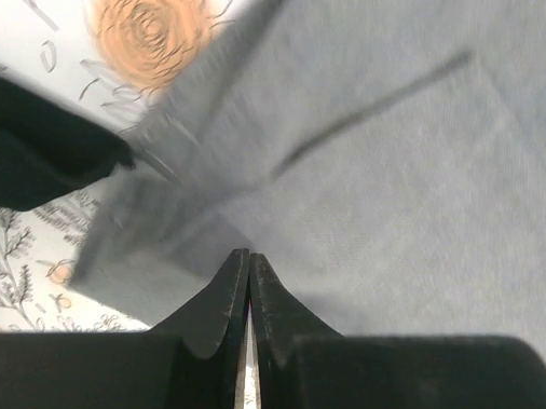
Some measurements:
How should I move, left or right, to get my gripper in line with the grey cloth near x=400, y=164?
right

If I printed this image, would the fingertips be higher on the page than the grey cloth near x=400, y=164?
no

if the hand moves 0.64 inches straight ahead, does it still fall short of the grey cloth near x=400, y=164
yes

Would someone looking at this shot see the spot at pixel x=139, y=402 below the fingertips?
yes

